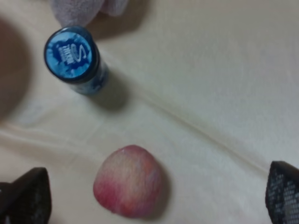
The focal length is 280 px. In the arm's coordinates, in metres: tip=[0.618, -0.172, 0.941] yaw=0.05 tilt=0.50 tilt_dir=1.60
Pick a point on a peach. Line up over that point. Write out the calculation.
Peach: at (128, 181)
Where the gripper would land: (151, 161)
Gap right in the image ≈ -0.022 m
Gap up in the image ≈ -0.017 m
Image right, in the arm's axes = (cos(yaw), sin(yaw)) = (cos(0.05), sin(0.05)) = (0.999, 0.050)
Image up, in the arm's axes = (-sin(yaw), cos(yaw)) = (-0.050, 0.999)
Move = gap right * image right + gap up * image up = -0.022 * (0.999, 0.050) + (-0.017) * (-0.050, 0.999) = (-0.021, -0.018) m
Target = tip + move = (0.618, -0.172) + (-0.021, -0.018) = (0.597, -0.190) m
Distance to move = sqrt((-0.021)^2 + (-0.018)^2) = 0.028 m
Lined up before moving (within 0.02 m)? 0.028 >= 0.02, so no
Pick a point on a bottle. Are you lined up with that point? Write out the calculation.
Bottle: at (73, 56)
Where the gripper would land: (151, 161)
Gap right in the image ≈ -0.069 m
Gap up in the image ≈ 0.096 m
Image right, in the arm's axes = (cos(yaw), sin(yaw)) = (cos(0.05), sin(0.05)) = (0.999, 0.050)
Image up, in the arm's axes = (-sin(yaw), cos(yaw)) = (-0.050, 0.999)
Move = gap right * image right + gap up * image up = -0.069 * (0.999, 0.050) + 0.096 * (-0.050, 0.999) = (-0.074, 0.092) m
Target = tip + move = (0.618, -0.172) + (-0.074, 0.092) = (0.544, -0.080) m
Distance to move = sqrt((-0.074)^2 + 0.092^2) = 0.118 m
Lined up (within 0.02 m)? 0.118 >= 0.02, so no
